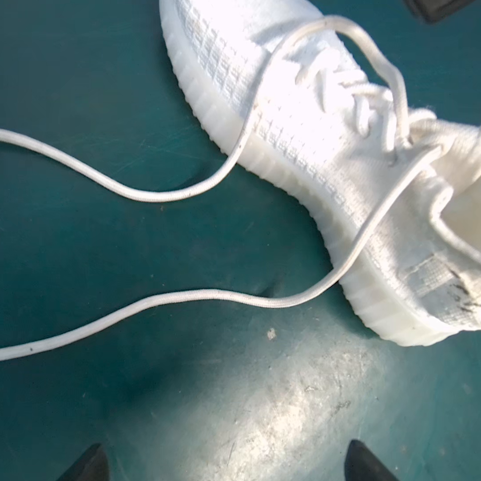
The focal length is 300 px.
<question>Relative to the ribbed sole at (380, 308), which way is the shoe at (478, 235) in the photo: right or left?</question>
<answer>Right.</answer>
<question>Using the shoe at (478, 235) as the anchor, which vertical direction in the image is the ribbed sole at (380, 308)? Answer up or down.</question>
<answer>Down.</answer>
